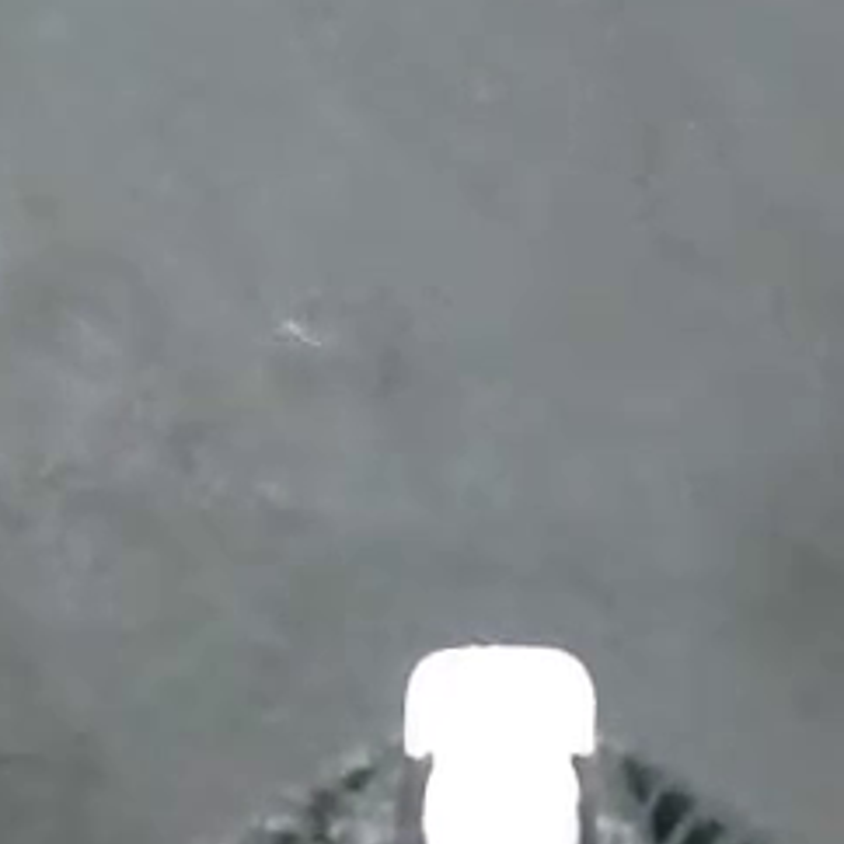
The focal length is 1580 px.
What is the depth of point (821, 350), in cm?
18.4
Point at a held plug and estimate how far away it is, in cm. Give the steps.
Location: (500, 775)
Edges: (423, 840), (580, 840)
Span in the image = 580 - 423 = 157 px
Physical span ≈ 1.2 cm
Depth = focal length × physical span / span in the image = 1580 × 1.2 / 157 = 12.1 cm
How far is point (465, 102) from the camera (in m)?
0.178
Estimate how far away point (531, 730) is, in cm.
12.5
